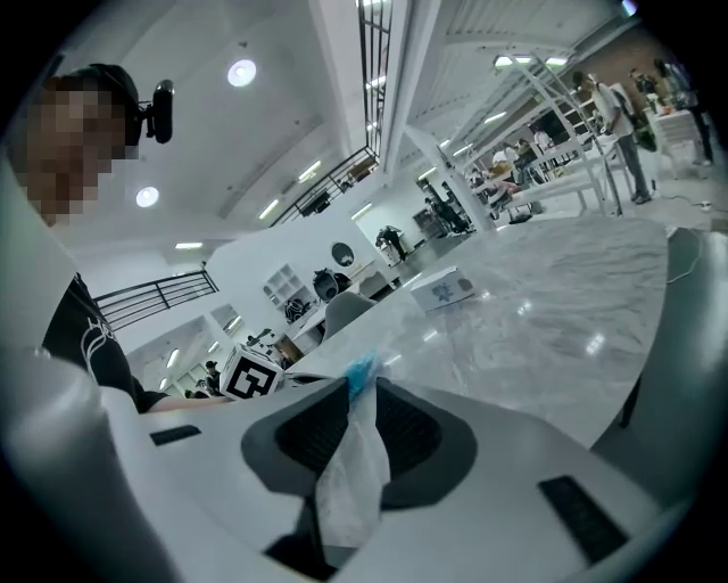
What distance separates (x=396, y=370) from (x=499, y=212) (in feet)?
9.46

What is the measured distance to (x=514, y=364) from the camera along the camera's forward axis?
145 millimetres

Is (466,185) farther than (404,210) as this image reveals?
No

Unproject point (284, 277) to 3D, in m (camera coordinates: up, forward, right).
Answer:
(0.400, 3.633, -1.738)

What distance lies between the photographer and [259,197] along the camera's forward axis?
5970 millimetres

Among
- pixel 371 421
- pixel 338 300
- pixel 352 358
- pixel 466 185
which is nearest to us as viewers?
pixel 371 421

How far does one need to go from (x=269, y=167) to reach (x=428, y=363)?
24.524 ft

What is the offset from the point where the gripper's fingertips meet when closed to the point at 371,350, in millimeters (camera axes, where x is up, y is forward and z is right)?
(-82, 304, 27)

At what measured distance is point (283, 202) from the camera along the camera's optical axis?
22.797 feet

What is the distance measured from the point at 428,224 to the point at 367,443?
6.50 m

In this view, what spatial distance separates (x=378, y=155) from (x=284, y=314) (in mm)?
5249

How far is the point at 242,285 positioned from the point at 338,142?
6.64 metres

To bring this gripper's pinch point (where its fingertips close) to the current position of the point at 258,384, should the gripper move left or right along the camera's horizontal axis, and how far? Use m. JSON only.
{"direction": "left", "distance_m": 0.130}

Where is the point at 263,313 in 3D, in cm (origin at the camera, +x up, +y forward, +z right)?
(-45.4, 388.3, -244.9)

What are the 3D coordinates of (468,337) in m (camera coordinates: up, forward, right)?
(-0.064, 0.233, 0.158)

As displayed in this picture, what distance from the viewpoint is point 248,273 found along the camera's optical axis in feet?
12.12

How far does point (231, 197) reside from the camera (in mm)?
4898

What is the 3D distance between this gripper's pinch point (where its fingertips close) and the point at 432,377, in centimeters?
16.5

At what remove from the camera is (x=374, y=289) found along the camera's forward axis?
3723 mm

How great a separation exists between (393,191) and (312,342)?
17.730 feet

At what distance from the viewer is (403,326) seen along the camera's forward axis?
0.40m

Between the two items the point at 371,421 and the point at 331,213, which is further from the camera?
the point at 331,213

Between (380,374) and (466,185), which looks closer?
(380,374)

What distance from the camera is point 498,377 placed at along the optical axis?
0.15 m

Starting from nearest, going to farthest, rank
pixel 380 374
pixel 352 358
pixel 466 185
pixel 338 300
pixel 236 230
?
1. pixel 380 374
2. pixel 352 358
3. pixel 338 300
4. pixel 466 185
5. pixel 236 230

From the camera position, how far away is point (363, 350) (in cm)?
44.3

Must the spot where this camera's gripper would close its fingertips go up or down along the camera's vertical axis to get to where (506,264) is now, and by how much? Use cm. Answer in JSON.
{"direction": "up", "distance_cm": 11.7}
